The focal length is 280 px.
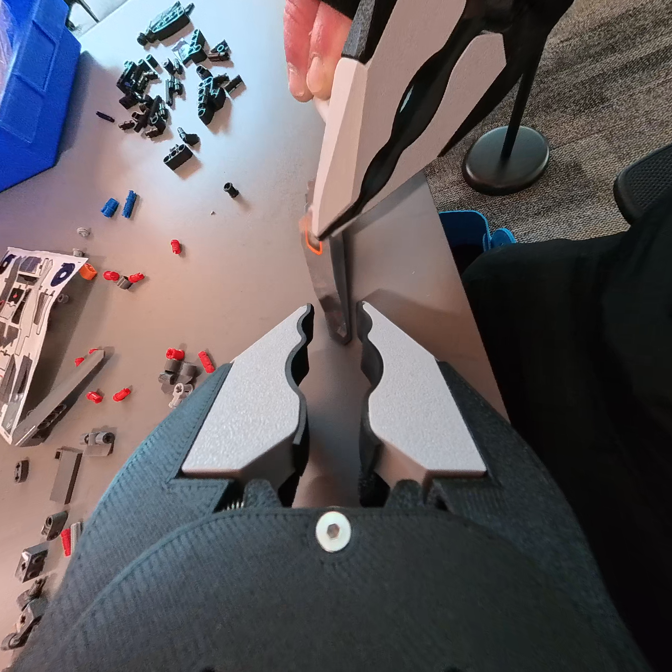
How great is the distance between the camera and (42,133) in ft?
0.955

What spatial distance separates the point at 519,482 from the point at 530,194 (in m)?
1.100

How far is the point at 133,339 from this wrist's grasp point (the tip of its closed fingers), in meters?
0.159

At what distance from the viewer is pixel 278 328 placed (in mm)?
111

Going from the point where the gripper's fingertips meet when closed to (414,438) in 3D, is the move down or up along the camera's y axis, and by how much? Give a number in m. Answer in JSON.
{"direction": "down", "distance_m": 0.041}

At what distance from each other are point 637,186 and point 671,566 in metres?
0.304

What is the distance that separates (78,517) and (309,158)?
0.283 metres

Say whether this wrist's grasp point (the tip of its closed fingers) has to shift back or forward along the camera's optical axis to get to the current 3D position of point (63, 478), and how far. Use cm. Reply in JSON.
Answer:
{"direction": "forward", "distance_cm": 4.0}

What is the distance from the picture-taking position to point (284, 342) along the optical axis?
103 mm

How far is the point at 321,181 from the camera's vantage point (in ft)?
0.405

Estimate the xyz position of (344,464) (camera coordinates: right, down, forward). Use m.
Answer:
(0.004, 0.063, 0.139)

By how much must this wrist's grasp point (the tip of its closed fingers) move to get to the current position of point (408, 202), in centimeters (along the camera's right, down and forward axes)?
(4.1, -6.0, 0.8)

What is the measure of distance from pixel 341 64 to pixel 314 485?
0.176 m

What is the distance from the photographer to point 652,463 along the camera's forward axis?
0.590 ft

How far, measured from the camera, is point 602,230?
31.21 inches

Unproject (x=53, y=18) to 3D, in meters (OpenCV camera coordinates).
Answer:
(-0.309, -0.348, 0.308)

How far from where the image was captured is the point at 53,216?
284 millimetres

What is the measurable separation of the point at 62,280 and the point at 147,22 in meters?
0.322

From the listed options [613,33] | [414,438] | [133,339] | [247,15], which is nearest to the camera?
[414,438]

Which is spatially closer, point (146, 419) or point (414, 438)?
point (414, 438)

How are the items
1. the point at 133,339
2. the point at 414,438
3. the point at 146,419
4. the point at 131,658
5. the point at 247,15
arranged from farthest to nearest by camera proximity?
the point at 247,15, the point at 133,339, the point at 146,419, the point at 414,438, the point at 131,658

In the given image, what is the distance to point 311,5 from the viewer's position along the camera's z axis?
0.112 metres

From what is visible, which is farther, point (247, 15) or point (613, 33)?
point (613, 33)

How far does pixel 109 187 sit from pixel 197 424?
305mm

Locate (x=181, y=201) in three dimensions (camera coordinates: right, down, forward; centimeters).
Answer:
(-12.3, -10.7, 22.5)

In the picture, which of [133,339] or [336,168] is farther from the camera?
[133,339]

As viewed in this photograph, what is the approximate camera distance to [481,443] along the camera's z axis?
0.224 feet
